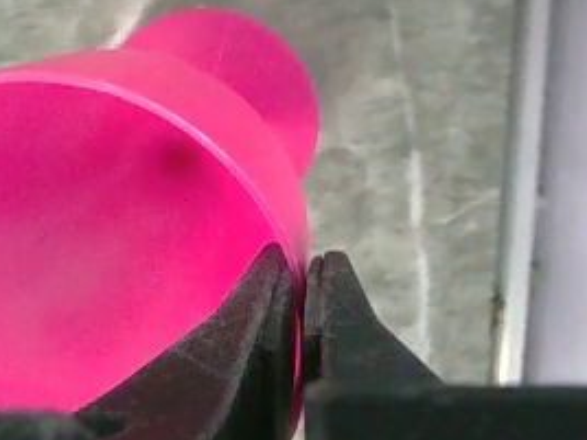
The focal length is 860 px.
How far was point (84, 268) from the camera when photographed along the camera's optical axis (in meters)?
0.188

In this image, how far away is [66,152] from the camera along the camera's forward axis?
18.6cm

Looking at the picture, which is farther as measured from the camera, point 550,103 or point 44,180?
point 550,103

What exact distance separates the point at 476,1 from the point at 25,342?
0.243 m

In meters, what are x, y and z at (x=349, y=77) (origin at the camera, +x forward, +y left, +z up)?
(0.342, -0.022, 0.057)

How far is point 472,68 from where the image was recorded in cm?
35.3

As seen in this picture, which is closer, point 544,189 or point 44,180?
point 44,180

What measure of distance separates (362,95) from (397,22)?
32mm

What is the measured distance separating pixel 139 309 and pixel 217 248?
0.021 metres

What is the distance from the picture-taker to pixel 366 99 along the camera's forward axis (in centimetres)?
34.6

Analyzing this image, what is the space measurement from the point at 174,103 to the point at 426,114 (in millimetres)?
236

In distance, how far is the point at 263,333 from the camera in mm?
102

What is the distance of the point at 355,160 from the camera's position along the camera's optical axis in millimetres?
350

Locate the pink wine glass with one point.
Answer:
[18,233]

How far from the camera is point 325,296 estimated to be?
116 mm

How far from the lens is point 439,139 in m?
0.357

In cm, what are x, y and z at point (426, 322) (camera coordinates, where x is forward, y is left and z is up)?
(37.4, -5.7, -4.4)

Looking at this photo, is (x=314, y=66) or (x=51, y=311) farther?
(x=314, y=66)
